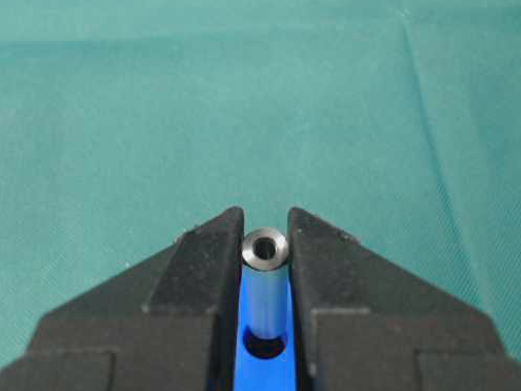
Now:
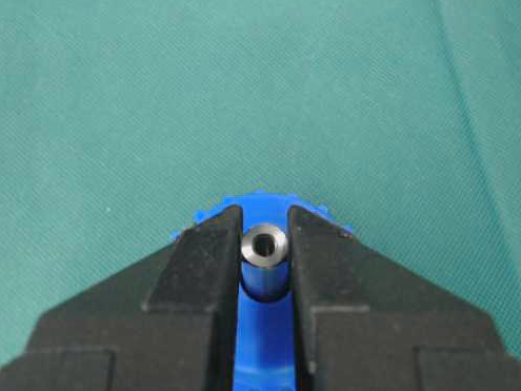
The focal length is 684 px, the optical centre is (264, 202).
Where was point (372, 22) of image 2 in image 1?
[358, 96]
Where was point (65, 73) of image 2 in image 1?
[89, 143]
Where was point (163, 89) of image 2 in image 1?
[175, 157]
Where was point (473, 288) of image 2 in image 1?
hidden
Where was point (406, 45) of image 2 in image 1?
[389, 117]
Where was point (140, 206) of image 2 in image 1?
hidden
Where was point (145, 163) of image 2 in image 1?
[159, 224]
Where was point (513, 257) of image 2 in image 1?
[482, 306]
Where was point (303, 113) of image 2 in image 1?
[298, 178]
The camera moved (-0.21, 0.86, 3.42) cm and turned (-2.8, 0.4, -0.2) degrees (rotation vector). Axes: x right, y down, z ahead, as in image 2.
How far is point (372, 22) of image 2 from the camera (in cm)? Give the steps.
Same point in image 1: (358, 96)
Lens distortion: small
With the camera's turn undone = (358, 96) rotated by (2.8, -0.4, 0.2) degrees = (354, 62)
Parallax in y = 62 − 22 = 40 px
Pixels from centre = 62 − 202 = -140 px
Depth = (focal length × move down − pixels from centre × move ahead) ÷ parallax = (684 × 0.86 − (-140) × 3.42) ÷ 40 = (588.24 − (-478.8)) ÷ 40 = 1067.04 ÷ 40 = 26.7 cm
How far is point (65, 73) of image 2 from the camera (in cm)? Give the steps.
Same point in image 1: (89, 143)
Lens distortion: small
With the camera's turn undone = (89, 143) rotated by (2.8, -0.4, 0.2) degrees = (83, 108)
Parallax in y = 108 − 73 = 35 px
Pixels from centre = 108 − 202 = -94 px
Depth = (focal length × move down − pixels from centre × move ahead) ÷ parallax = (684 × 0.86 − (-94) × 3.42) ÷ 35 = (588.24 − (-321.48)) ÷ 35 = 909.72 ÷ 35 = 26.0 cm
